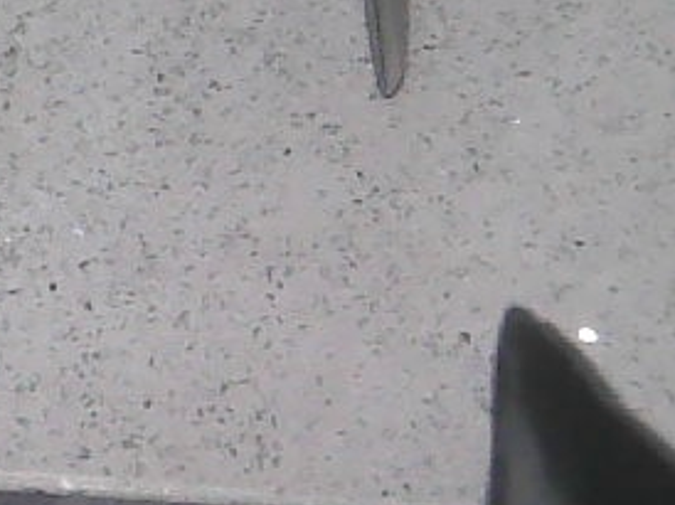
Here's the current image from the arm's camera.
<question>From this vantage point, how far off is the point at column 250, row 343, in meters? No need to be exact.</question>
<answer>0.30 meters</answer>
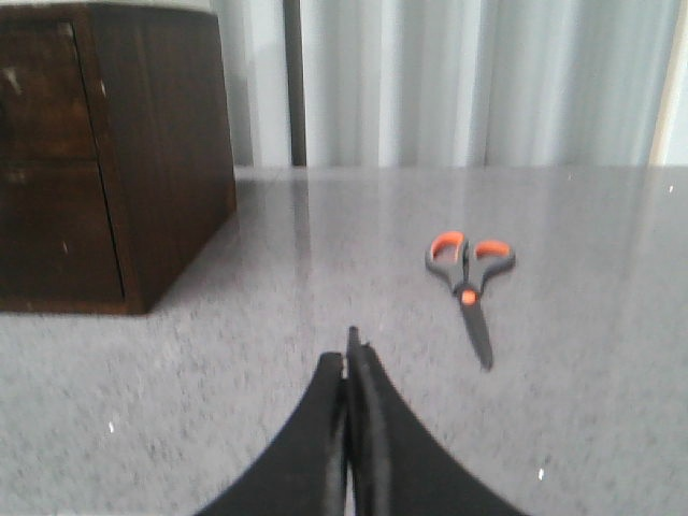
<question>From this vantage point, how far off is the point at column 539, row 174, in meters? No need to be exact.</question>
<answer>0.76 meters</answer>
